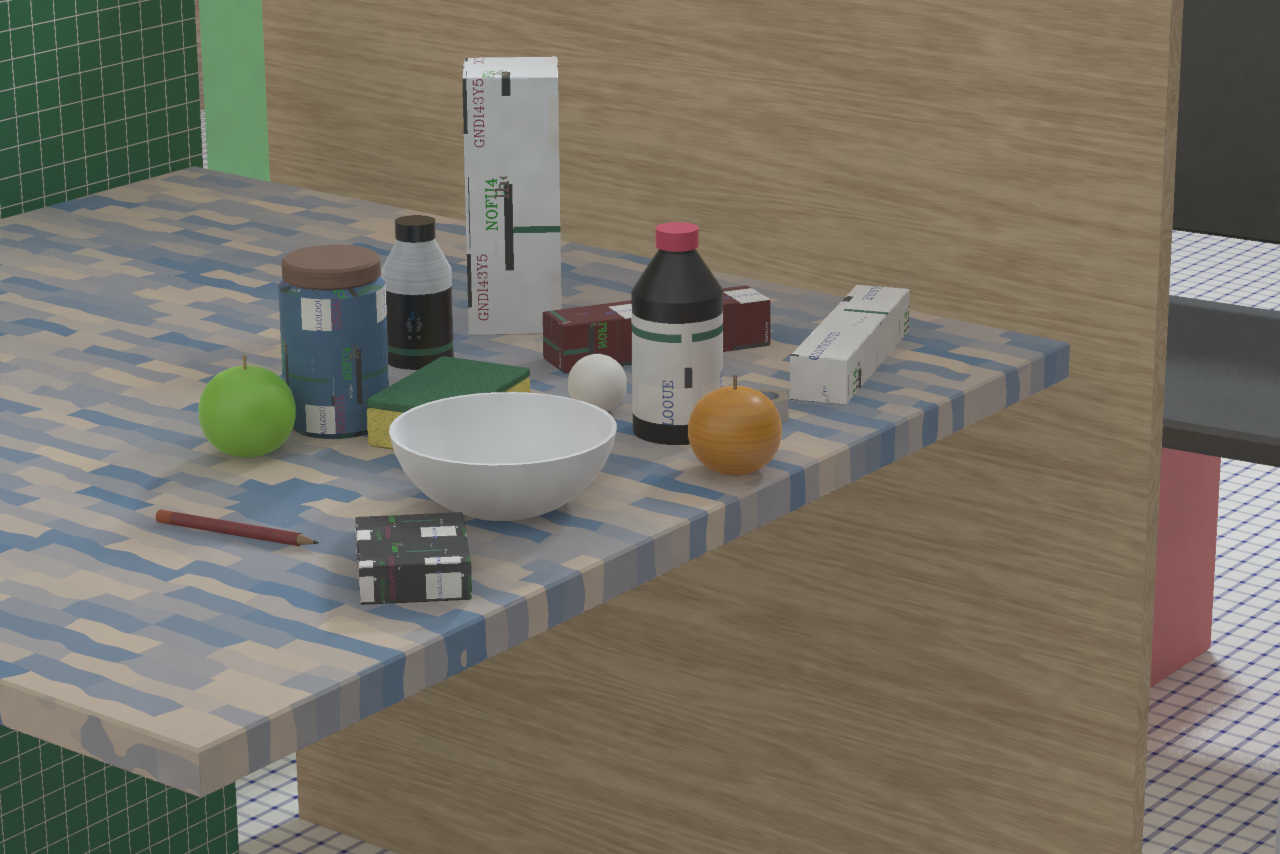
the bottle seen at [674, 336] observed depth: 2.20 m
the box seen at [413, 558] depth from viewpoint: 1.95 m
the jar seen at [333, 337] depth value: 2.21 m
